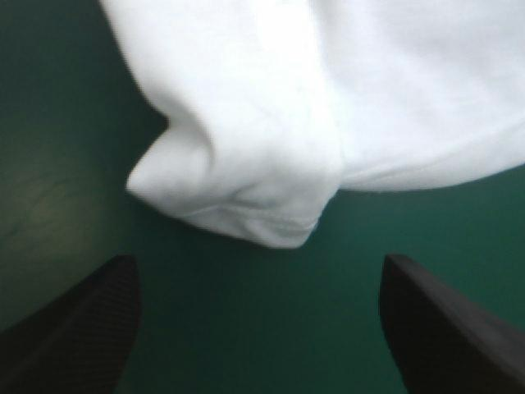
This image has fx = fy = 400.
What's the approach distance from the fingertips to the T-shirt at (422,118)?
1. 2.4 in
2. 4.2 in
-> 1
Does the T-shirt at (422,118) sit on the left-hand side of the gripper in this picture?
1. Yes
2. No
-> 2
